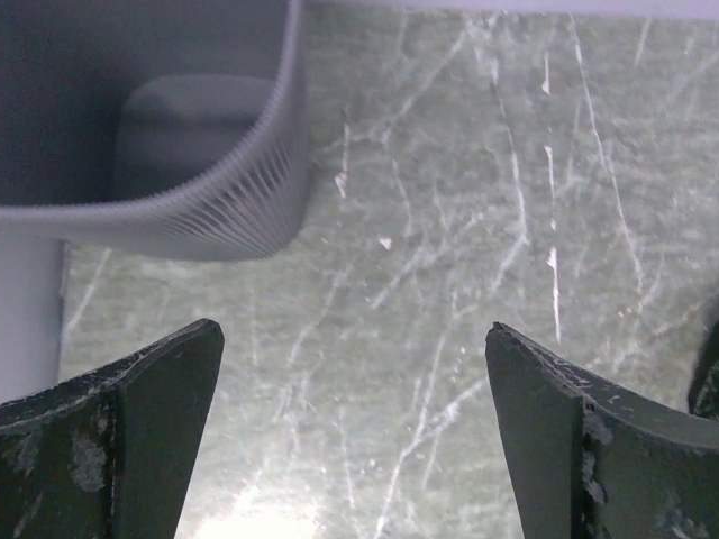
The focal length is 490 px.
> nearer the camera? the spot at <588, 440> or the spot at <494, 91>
The closer one is the spot at <588, 440>.
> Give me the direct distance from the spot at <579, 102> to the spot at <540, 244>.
approx 16.9 centimeters
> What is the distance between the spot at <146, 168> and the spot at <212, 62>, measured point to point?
Straight line: 13.1 centimeters.
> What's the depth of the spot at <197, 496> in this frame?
About 47.3 centimeters from the camera.
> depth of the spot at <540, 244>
51.1 centimeters or so.
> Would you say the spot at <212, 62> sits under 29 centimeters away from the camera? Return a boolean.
False
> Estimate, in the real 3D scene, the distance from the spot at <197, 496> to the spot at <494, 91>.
52.4 centimeters or so.
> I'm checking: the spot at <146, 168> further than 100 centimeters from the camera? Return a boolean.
False
